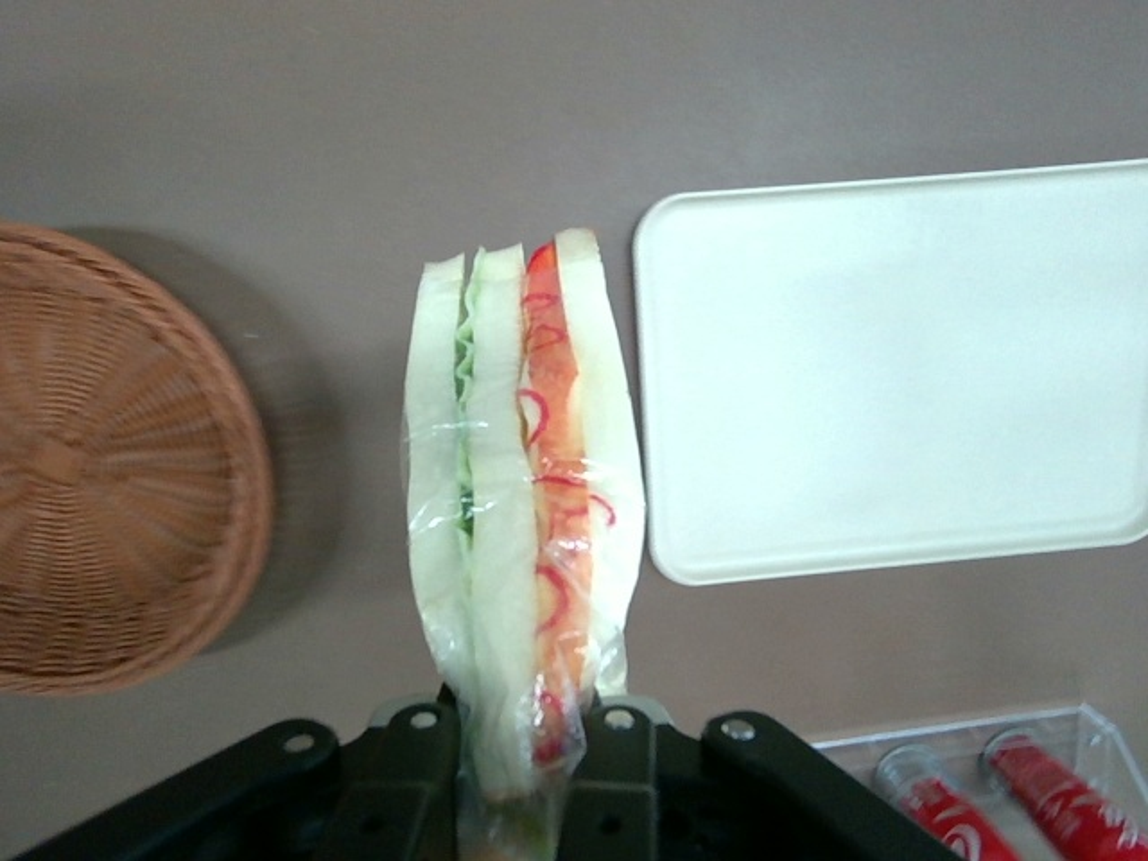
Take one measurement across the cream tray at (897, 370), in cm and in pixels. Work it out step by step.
Physical size ≈ 26.8 cm
Opposite edges: (885, 180), (913, 563)
Size in the image = √((913 − 885)² + (563 − 180)²) = 384 px
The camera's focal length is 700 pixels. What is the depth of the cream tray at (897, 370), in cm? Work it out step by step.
Distance = focal length × physical size / size in the image = 700 × 26.8 / 384 = 48.9 cm
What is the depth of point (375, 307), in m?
0.450
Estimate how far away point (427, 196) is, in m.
0.436
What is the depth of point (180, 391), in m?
0.439
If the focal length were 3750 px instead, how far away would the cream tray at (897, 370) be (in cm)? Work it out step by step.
Distance = focal length × physical size / size in the image = 3750 × 26.8 / 384 = 261.7 cm
